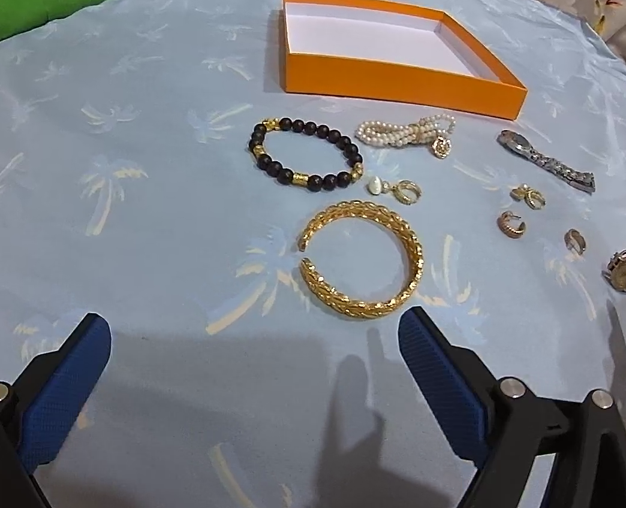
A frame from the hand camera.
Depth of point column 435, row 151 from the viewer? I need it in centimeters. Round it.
about 23 centimeters

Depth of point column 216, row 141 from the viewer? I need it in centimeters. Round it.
about 21 centimeters

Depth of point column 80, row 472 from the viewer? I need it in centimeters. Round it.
about 9 centimeters

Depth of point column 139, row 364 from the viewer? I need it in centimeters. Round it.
about 12 centimeters

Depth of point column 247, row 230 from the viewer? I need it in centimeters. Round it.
about 17 centimeters

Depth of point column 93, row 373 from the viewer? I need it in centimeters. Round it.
about 9 centimeters

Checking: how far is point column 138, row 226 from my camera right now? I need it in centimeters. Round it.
about 16 centimeters

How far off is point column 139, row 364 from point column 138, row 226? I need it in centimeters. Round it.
about 7 centimeters

